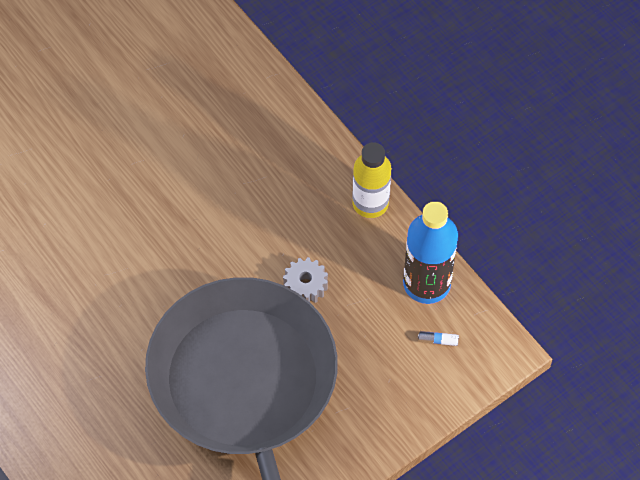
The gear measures 0.06 m across.
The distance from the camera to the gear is 2.54 m.
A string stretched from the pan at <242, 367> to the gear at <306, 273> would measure 0.15 m.
